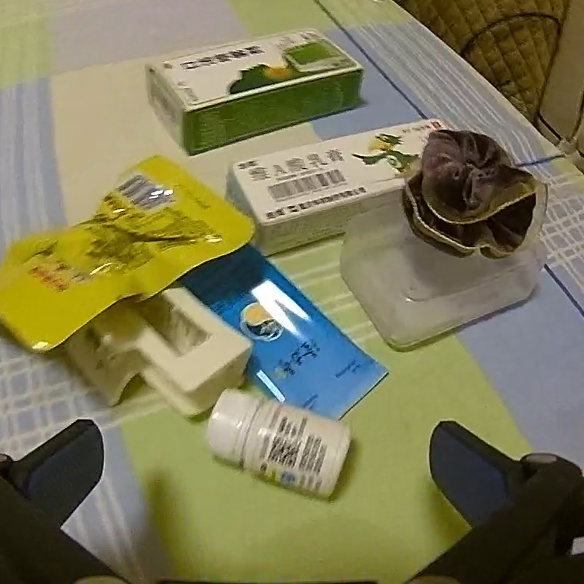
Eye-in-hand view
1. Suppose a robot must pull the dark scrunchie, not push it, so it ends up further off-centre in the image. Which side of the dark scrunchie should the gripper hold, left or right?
Right.
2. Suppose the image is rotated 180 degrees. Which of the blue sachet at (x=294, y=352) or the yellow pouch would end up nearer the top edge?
The blue sachet.
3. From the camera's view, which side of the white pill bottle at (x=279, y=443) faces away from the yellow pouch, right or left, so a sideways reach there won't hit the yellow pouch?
Right.
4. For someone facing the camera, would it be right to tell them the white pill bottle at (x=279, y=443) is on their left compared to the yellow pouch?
Yes.
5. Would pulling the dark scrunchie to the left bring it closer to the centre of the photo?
Yes.
